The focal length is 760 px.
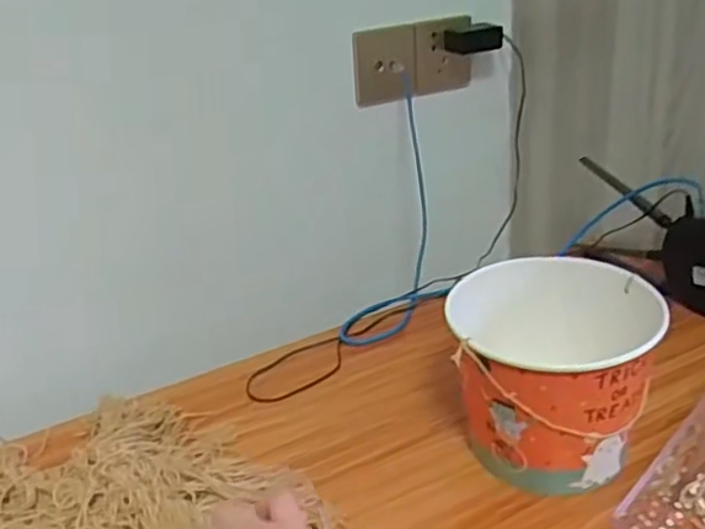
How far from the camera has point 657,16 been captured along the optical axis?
31.32 inches

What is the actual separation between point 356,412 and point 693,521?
29.2cm

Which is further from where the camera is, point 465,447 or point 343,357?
point 343,357

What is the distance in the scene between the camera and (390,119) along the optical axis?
100.4 centimetres

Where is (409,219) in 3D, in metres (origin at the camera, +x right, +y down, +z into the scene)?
(0.077, -0.061, 1.028)

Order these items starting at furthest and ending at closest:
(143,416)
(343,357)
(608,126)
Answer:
(608,126) → (343,357) → (143,416)

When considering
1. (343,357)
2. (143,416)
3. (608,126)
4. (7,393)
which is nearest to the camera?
(143,416)

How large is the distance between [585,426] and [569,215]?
0.54 metres

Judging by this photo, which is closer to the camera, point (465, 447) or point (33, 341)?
point (465, 447)

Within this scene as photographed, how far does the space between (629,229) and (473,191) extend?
23.5cm

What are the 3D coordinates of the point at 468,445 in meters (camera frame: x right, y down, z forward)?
(0.098, 0.154, 0.642)

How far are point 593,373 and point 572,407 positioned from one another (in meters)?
0.03

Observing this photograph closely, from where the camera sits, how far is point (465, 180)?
39.90 inches

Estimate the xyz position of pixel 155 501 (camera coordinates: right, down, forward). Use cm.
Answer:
(-13.8, 16.6, 52.9)

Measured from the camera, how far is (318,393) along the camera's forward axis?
2.410ft

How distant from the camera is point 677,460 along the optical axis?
1.947 ft

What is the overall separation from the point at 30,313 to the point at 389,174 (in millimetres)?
517

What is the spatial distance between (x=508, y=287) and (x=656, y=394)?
20.2cm

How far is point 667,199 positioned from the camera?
0.79 meters

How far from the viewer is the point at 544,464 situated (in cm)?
57.3

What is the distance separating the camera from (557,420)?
0.55 m

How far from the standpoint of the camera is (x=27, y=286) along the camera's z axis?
1.01 m

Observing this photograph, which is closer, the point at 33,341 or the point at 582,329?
the point at 582,329
